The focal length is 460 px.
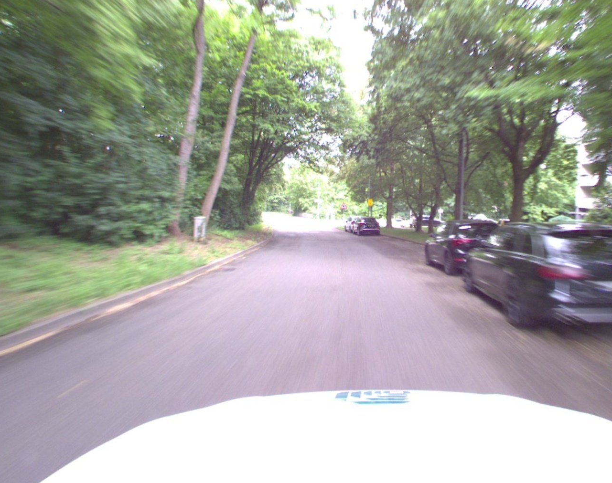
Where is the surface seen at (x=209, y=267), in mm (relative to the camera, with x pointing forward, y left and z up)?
(14237, 2692, -722)

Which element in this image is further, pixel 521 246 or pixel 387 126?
pixel 387 126

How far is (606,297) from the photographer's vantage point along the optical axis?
5171 mm

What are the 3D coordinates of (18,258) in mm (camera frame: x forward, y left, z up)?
(10925, 6042, -323)

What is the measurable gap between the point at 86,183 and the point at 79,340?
28.5 ft

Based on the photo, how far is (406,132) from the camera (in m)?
29.1

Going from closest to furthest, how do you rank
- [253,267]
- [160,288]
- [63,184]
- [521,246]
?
1. [521,246]
2. [160,288]
3. [253,267]
4. [63,184]

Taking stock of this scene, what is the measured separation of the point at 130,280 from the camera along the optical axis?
9.89 m

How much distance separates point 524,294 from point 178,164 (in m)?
15.9

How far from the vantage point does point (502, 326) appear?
20.6 ft

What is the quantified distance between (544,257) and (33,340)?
21.6 ft

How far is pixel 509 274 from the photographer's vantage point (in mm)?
6552

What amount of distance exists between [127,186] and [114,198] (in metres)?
0.51

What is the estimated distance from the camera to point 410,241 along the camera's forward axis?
26847mm

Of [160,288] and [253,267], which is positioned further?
[253,267]

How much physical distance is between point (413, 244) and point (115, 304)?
59.5ft

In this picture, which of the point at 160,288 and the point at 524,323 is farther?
the point at 160,288

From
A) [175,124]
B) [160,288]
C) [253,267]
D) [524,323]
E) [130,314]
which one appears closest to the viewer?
[524,323]

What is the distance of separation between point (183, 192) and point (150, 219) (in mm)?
3339

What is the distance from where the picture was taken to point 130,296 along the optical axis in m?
9.21

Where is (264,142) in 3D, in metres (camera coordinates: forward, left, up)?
(33.88, 2.70, 7.12)

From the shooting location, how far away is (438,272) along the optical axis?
12.2m

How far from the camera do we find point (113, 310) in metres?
8.44
